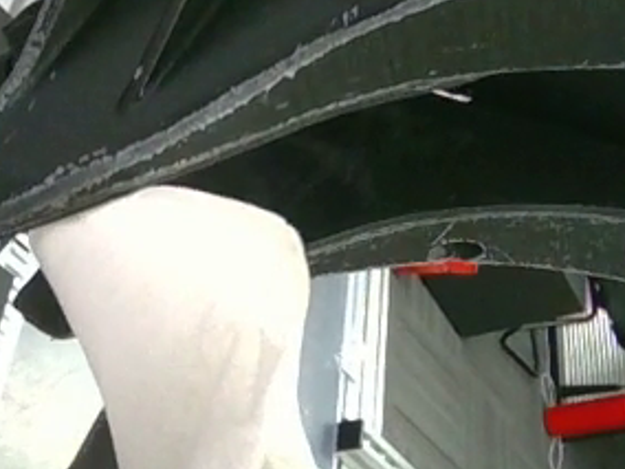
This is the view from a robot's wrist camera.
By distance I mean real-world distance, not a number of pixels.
Calculate the distance from point x=518, y=97 to point x=452, y=353.
=> 339.3cm
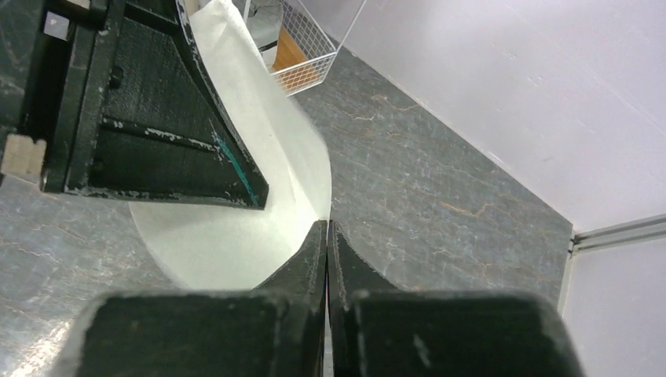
Calculate the distance from point x=429, y=114 to point x=304, y=128.
=> 58.6cm
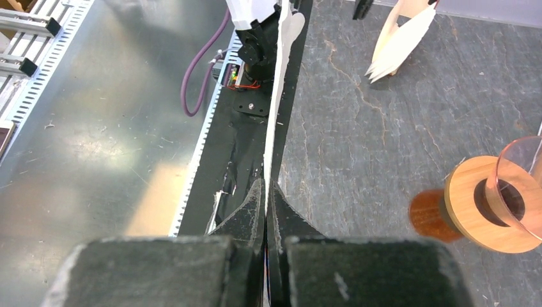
Calculate the distance from point x=523, y=284 to point x=354, y=139.
=> 34.9cm
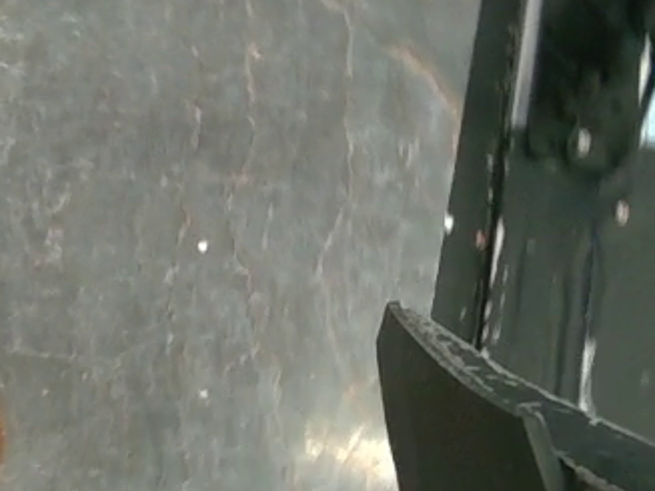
Calculate the distance from point x=375, y=229 to point x=507, y=351.
=> 11.2cm
